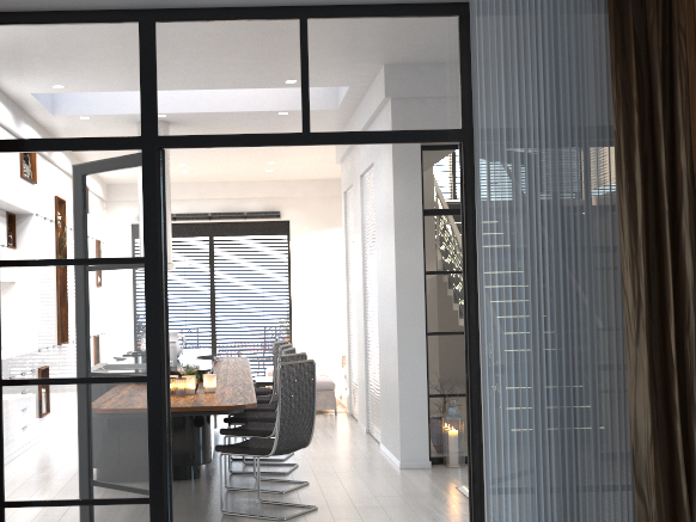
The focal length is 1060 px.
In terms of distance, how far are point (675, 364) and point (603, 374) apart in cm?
28

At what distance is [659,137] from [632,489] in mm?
1425

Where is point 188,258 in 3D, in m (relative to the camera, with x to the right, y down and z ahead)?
(-2.63, -0.04, 17.35)

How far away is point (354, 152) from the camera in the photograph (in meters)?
11.6

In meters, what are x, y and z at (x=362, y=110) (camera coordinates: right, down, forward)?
(0.06, -0.65, 4.64)

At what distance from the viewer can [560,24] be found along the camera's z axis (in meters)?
4.49

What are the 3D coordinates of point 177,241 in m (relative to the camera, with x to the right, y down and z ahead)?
(-2.78, -0.31, 17.15)

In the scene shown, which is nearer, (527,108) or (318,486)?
(527,108)

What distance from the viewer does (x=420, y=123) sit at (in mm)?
4671

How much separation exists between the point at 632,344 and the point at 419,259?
4.61 metres

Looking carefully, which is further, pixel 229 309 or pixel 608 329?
pixel 229 309

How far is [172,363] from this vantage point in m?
8.50

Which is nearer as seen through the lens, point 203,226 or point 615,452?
point 615,452

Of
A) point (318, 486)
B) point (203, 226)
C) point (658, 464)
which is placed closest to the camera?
point (658, 464)

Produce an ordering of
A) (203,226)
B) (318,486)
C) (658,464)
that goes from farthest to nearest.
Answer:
(203,226) → (318,486) → (658,464)

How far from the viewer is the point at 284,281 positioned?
17.3 metres

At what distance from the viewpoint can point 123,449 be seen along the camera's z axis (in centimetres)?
449

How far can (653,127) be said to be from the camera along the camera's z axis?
440cm

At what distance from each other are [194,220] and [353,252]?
540cm

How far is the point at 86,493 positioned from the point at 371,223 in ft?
21.0

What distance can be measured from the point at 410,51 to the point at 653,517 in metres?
2.17

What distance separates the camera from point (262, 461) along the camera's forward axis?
927 cm

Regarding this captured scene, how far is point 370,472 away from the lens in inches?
340
